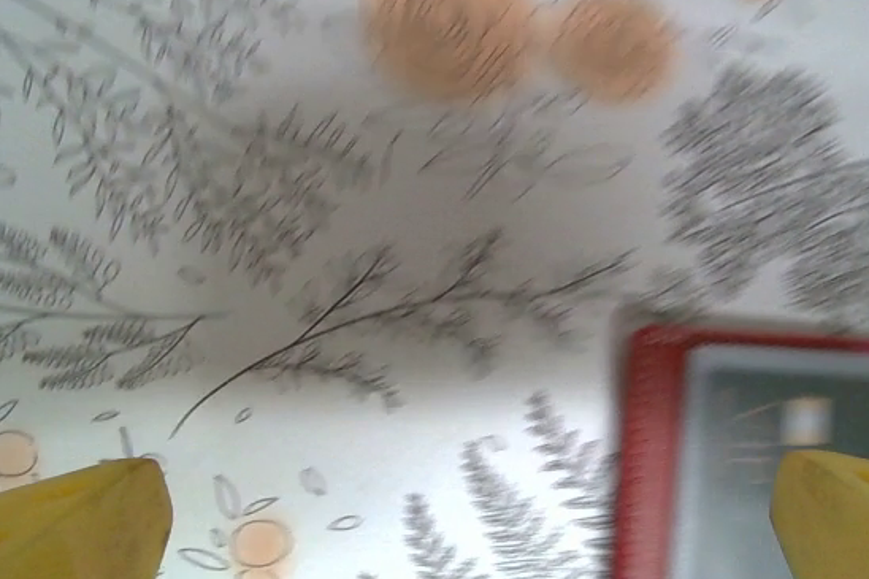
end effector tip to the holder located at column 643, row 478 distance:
7.5 cm.
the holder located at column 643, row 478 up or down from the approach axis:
Down.
